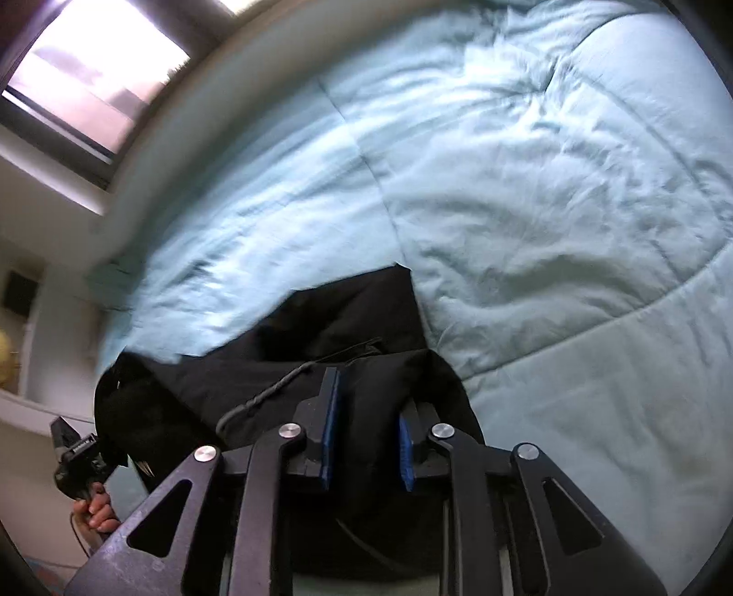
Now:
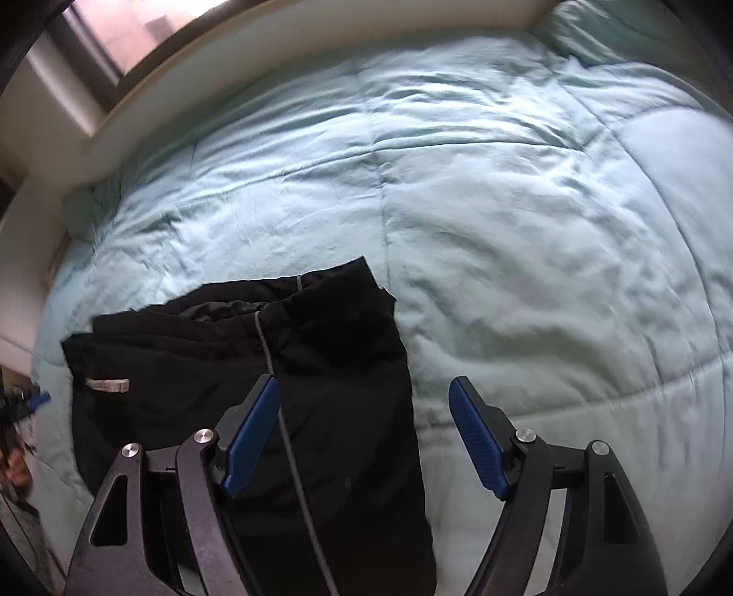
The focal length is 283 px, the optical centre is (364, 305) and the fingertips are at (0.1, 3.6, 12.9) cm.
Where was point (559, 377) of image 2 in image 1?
[578, 299]
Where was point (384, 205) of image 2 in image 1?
[384, 197]
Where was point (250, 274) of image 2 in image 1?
[285, 289]
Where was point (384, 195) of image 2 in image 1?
[381, 189]
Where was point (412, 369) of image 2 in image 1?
[444, 327]
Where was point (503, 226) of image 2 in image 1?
[490, 183]
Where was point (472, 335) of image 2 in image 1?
[488, 284]
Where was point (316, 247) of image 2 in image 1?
[336, 249]
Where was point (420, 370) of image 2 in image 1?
[452, 326]
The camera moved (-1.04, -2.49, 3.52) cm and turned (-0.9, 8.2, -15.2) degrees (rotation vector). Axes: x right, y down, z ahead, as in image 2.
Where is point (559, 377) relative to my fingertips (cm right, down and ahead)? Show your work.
Match in image 1: (578, 299)
Lens distortion: too large to triangulate
Estimated depth ~ 20.7 cm
Right of the camera ~ 17.8 cm
Down from the camera ~ 6.5 cm
Offset = (right, down, depth) - fingertips = (17.8, 6.5, 20.7) - (0.1, 3.6, 12.9) = (17.7, 2.9, 7.8) cm
Would the fingertips close on that exact spot? no
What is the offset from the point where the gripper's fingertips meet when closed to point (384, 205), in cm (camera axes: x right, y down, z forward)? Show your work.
Match in image 1: (384, 197)
Lens distortion: too large to triangulate
Estimated depth ~ 32.2 cm
Right of the camera ~ 2.4 cm
Down from the camera ~ -11.9 cm
Offset = (right, down, depth) - fingertips = (2.4, -11.9, 32.2) - (0.1, 3.6, 12.9) = (2.3, -15.5, 19.3) cm
Would the fingertips close on that exact spot? no
